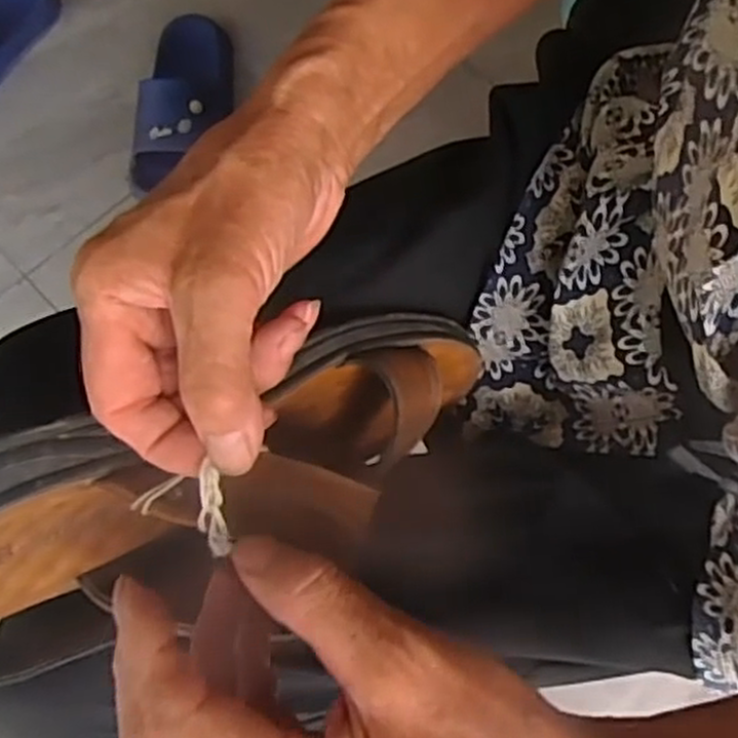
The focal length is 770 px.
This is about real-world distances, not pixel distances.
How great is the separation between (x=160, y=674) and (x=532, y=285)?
0.911 ft

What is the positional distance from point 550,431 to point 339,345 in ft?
0.473

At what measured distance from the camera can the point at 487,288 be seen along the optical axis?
1.417 ft

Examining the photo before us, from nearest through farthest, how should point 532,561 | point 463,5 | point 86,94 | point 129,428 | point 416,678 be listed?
point 416,678, point 129,428, point 463,5, point 532,561, point 86,94

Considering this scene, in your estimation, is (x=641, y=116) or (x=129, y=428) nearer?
(x=129, y=428)

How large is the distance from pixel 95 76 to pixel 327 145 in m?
0.867

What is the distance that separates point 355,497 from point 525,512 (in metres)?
0.092

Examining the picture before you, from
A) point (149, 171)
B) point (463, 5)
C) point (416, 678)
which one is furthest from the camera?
point (149, 171)

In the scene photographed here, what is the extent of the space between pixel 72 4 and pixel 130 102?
7.09 inches

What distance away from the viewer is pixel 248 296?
0.870 feet

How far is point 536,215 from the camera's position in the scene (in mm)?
427

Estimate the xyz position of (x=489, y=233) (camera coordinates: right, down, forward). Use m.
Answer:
(0.067, -0.075, 0.418)

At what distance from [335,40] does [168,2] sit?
0.891m

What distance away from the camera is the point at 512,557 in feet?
1.220

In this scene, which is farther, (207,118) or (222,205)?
(207,118)

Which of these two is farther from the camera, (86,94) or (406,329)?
(86,94)

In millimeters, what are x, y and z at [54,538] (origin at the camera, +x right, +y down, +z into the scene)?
(-127, 67, 330)

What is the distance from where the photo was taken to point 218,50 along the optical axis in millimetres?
1002

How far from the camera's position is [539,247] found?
0.425 meters

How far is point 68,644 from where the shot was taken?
0.350 m

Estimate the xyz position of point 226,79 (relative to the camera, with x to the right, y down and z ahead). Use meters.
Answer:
(-0.186, -0.380, 0.991)

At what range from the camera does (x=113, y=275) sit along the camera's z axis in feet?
0.898

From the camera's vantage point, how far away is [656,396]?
0.399 metres
